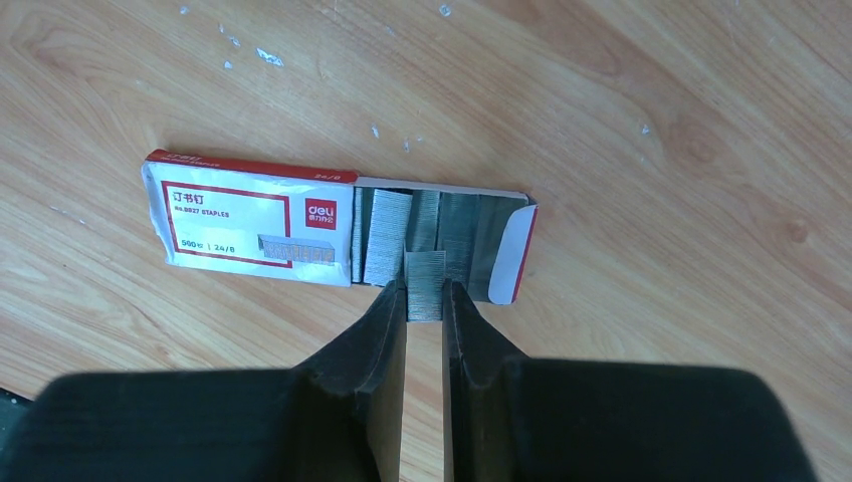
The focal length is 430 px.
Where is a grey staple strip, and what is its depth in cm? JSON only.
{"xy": [392, 203], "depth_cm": 13.7}
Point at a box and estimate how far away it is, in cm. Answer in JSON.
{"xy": [252, 218], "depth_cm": 14.0}
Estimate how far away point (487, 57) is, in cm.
12.4
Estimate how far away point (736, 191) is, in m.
0.136
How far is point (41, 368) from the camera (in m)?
0.199
